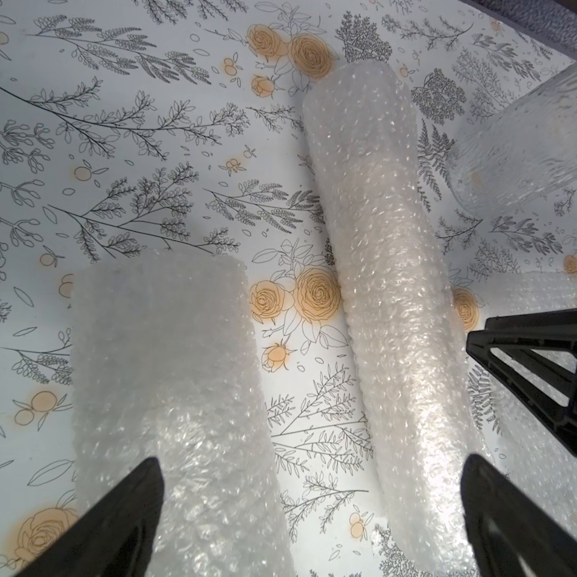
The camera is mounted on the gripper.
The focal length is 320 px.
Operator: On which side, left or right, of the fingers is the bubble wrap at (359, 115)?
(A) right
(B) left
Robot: A
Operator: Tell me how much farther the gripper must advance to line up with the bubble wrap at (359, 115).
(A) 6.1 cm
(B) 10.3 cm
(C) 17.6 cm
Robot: C
